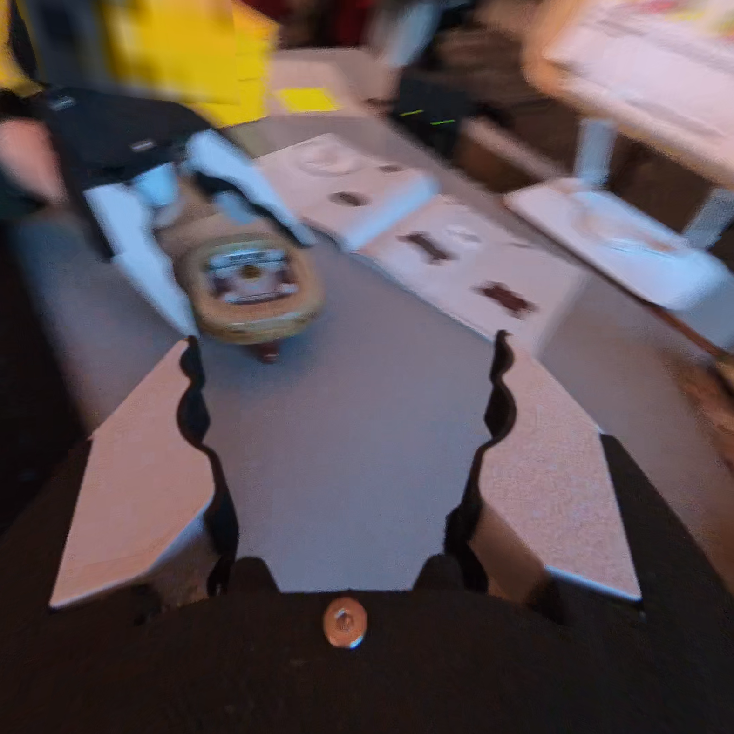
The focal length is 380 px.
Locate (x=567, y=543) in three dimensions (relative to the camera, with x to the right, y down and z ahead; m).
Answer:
(0.034, 0.030, 0.066)

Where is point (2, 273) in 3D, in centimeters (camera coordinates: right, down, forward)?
(-26.9, -6.9, 26.3)

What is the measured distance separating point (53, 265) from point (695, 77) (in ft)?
1.84

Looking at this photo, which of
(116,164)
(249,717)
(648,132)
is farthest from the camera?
(648,132)

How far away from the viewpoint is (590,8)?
0.36 meters

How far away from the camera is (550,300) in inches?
15.26

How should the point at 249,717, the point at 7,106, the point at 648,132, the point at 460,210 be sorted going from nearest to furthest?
1. the point at 249,717
2. the point at 7,106
3. the point at 648,132
4. the point at 460,210

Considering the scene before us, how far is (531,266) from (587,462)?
1.262ft

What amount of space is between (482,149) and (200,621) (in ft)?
2.20

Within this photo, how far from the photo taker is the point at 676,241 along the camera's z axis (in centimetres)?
49.1

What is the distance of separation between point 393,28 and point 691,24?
8.778 feet

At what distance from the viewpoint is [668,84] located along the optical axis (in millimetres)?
335

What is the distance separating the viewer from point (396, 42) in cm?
232.5

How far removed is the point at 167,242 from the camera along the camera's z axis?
0.34 metres

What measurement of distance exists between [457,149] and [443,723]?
64.7 centimetres

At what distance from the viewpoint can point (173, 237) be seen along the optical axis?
34.6cm

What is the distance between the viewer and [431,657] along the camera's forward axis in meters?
0.05

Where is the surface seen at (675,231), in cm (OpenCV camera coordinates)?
(163.4, -72.8, 206.0)

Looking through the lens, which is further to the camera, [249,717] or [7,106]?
[7,106]

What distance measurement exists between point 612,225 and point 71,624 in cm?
59.3

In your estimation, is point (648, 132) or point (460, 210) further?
point (460, 210)

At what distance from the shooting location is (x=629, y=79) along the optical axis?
350 millimetres

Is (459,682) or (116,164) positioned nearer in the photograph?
(459,682)
